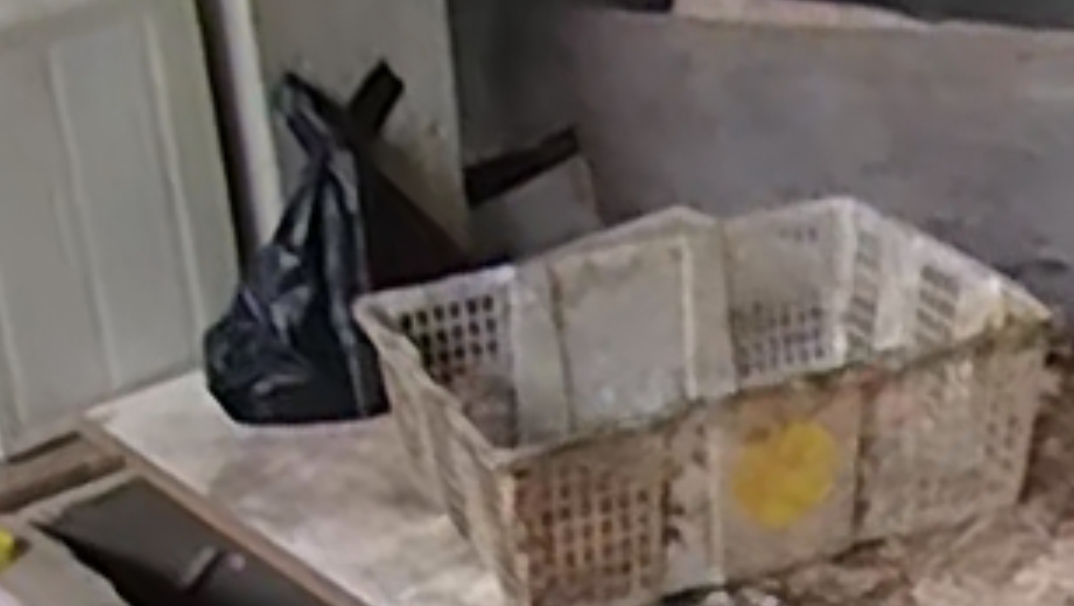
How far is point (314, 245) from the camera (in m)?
1.79
